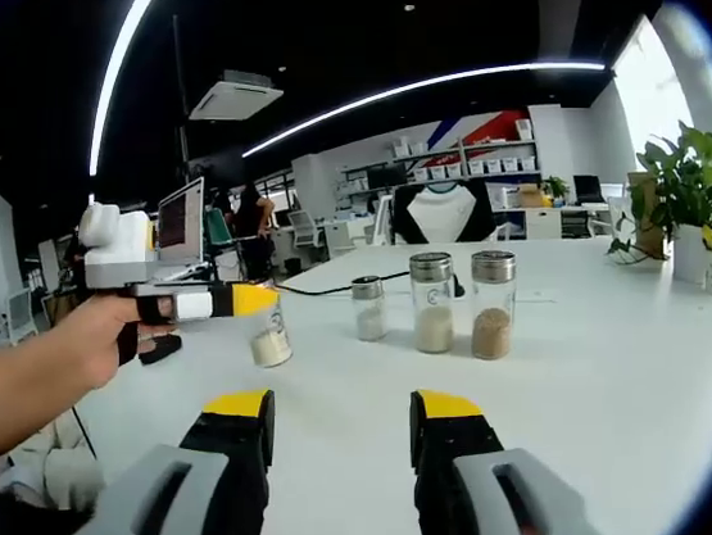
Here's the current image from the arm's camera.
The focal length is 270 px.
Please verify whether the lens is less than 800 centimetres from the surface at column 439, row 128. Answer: yep
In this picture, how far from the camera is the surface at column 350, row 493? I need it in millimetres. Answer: The camera is 151 millimetres from the surface at column 350, row 493.
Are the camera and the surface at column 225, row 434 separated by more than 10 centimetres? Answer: nope
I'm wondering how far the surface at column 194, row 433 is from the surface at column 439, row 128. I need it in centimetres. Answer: About 579.5 centimetres apart.
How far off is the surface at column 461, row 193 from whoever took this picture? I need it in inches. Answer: Its depth is about 44.9 inches.
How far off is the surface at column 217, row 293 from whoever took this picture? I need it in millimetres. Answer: 205 millimetres from the camera.
